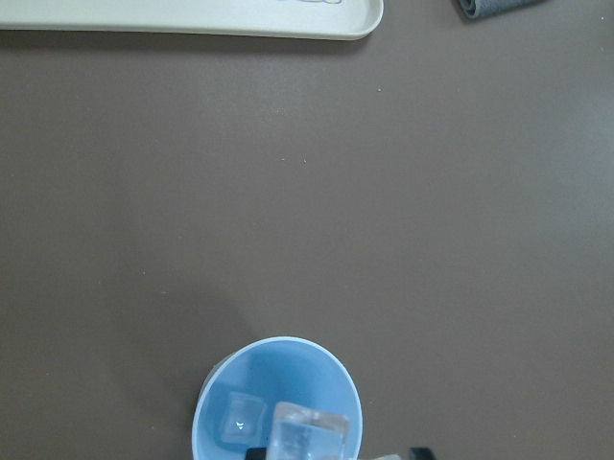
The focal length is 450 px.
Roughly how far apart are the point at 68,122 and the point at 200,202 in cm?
9.2

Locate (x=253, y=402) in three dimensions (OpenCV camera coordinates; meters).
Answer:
(-0.032, 0.101, 0.266)

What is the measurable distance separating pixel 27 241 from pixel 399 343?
0.240 m

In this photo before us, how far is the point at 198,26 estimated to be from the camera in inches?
11.77

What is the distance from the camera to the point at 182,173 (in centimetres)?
28.5

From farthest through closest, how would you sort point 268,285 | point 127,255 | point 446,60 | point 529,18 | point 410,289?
point 529,18, point 446,60, point 410,289, point 268,285, point 127,255

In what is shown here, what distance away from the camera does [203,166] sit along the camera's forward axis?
290 millimetres

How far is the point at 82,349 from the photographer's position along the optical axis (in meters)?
0.248

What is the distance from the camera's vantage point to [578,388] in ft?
1.139

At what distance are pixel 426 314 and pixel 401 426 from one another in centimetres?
7.7

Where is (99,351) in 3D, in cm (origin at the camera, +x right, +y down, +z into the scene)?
(-11.7, 6.7, 25.1)

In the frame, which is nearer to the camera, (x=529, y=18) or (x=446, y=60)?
(x=446, y=60)

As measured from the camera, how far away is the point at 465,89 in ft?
1.215

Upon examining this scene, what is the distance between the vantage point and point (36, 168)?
25.9 centimetres

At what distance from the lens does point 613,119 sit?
0.419 m

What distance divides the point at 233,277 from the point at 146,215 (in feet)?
0.215

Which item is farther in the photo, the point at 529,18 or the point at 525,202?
the point at 529,18

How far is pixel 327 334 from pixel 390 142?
15.1cm

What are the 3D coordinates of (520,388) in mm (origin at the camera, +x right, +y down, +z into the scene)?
(158, 116, 331)

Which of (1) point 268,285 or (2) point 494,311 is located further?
(2) point 494,311

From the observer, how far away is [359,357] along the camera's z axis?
297 mm

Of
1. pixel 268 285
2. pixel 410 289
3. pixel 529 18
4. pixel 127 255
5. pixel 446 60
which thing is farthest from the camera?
pixel 529 18

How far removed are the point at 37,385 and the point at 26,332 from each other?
29mm
